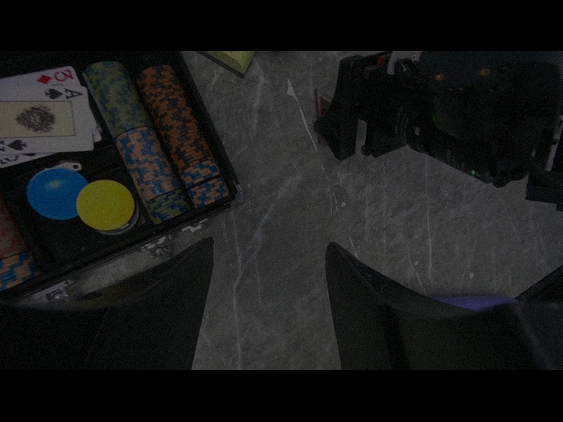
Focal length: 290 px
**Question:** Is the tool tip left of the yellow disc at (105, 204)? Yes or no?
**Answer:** No.

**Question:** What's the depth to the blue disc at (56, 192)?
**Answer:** The blue disc at (56, 192) sits 26.7 cm from the camera.

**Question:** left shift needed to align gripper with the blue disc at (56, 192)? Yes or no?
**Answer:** Yes.

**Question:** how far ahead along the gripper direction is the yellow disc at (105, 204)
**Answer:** The forward offset of the yellow disc at (105, 204) from the gripper's fingertips along the gripper's pointing direction is 9.8 cm.

